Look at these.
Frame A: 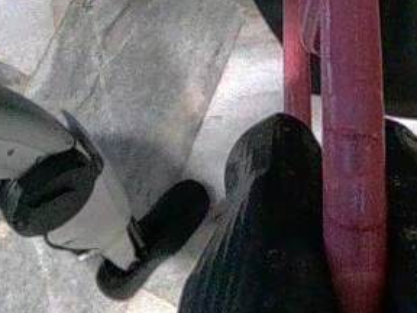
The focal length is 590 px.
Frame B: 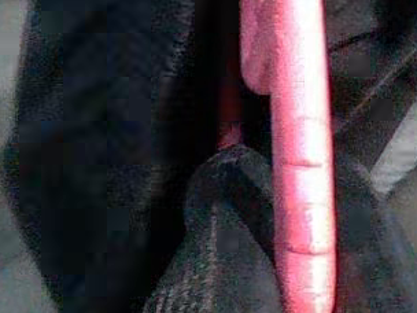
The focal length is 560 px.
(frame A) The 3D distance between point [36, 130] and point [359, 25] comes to 39 cm.
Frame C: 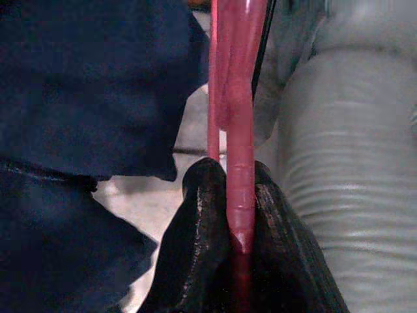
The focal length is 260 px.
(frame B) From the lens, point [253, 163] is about 8 cm away.
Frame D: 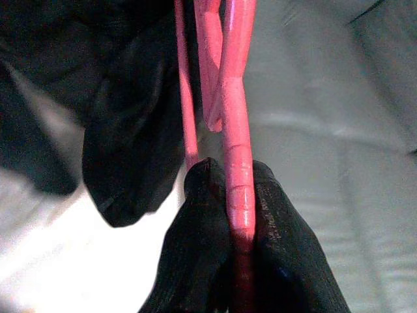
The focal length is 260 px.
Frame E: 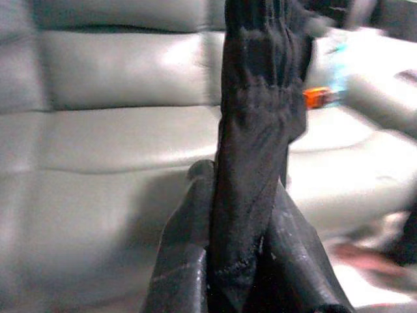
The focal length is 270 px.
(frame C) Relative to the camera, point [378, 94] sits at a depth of 44 cm.
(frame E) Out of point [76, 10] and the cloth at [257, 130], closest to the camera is the cloth at [257, 130].
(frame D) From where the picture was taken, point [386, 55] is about 74 cm away.
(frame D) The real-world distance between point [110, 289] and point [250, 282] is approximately 66 cm.
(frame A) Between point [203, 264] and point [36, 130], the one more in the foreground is point [203, 264].
